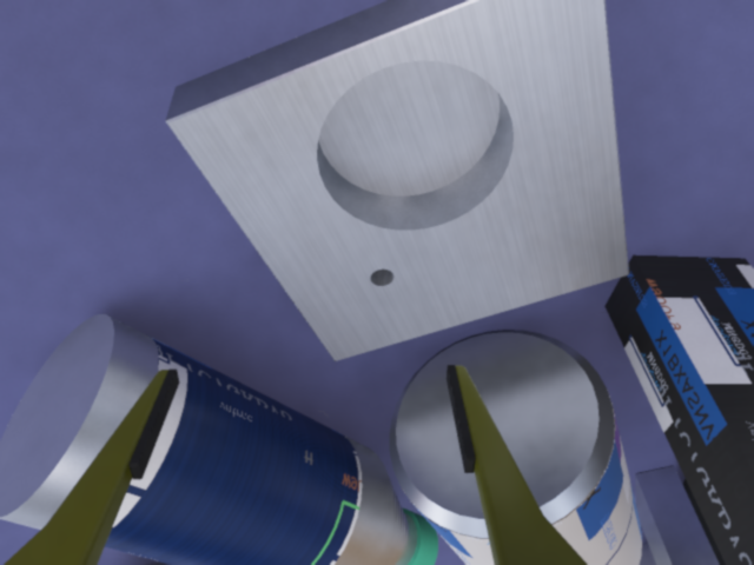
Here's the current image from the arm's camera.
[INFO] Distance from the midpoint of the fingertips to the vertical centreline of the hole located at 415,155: 3.7 centimeters
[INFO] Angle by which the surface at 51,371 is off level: 90°
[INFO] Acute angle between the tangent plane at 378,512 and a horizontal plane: 70°
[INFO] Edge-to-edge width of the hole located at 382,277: 0.7 centimeters
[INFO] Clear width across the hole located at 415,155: 4.8 centimeters
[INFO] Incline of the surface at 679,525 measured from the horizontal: 90°
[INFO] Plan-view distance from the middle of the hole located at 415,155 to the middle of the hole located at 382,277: 4.2 centimeters
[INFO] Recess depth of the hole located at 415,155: 1.5 centimeters
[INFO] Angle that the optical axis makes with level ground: 44°
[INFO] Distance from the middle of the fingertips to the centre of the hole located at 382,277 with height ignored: 2.5 centimeters
